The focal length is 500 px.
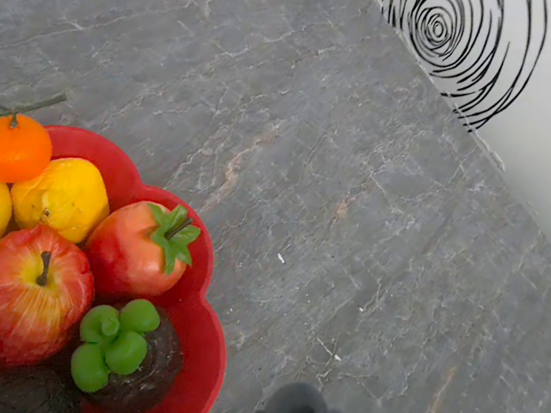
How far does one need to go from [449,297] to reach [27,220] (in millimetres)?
364

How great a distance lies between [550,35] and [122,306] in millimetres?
553

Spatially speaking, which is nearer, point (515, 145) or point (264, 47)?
point (264, 47)

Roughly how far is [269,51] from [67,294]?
13.89 inches

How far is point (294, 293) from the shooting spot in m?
0.42

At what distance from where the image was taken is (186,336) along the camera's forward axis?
13.48 inches

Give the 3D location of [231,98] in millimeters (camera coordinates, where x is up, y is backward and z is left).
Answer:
(103, -504, 41)

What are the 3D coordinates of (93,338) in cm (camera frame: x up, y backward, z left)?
(-6.7, -29.7, 9.8)

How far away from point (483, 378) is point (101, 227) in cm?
34.8

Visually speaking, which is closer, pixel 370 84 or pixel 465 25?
pixel 370 84

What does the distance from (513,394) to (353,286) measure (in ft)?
0.59

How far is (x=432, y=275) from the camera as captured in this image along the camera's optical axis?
19.07 inches

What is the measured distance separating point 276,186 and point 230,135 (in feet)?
0.21

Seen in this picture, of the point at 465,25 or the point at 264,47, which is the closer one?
the point at 264,47

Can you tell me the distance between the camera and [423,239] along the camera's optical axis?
19.83 inches

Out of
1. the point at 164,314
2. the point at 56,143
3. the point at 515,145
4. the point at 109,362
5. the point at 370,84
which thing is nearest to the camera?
the point at 109,362

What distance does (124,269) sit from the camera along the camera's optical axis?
32.5 cm

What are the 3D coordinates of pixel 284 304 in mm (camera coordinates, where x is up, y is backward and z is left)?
(-74, -415, -11)

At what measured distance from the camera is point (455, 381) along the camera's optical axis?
43.5 centimetres

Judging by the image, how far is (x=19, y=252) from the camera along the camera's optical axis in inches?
11.70

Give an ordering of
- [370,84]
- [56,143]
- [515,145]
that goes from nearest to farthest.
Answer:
[56,143], [370,84], [515,145]

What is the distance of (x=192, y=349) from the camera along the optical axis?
1.102ft

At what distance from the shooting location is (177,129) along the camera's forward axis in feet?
1.51
